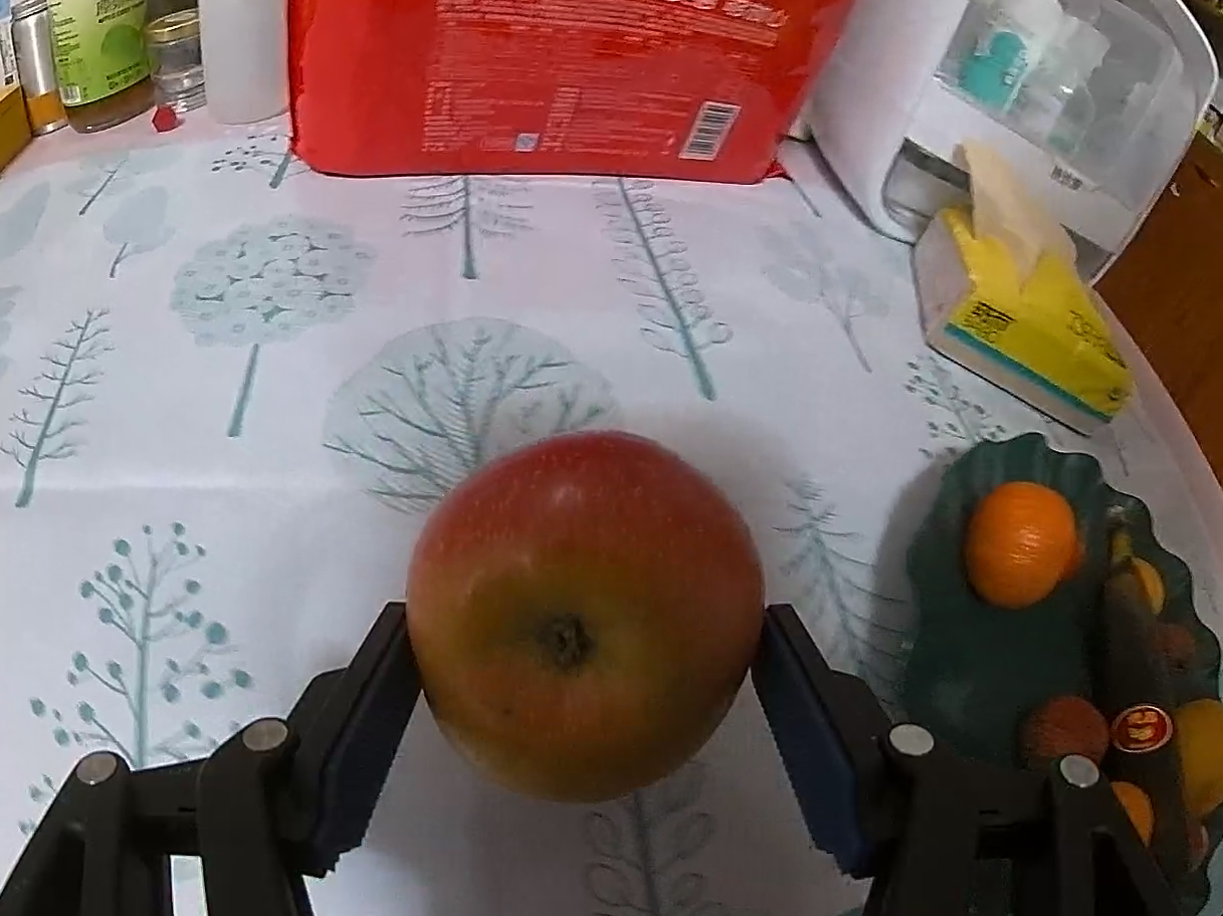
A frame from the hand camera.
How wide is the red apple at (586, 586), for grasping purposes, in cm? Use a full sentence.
The estimated width of the red apple at (586, 586) is 6.0 cm.
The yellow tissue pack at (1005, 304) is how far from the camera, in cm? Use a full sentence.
The camera is separated from the yellow tissue pack at (1005, 304) by 24.8 cm.
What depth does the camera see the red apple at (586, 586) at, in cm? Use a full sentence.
The red apple at (586, 586) is at a depth of 9.0 cm.
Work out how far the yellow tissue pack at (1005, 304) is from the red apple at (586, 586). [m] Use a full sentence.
In the real scene, the yellow tissue pack at (1005, 304) and the red apple at (586, 586) are separated by 0.280 m, point to point.
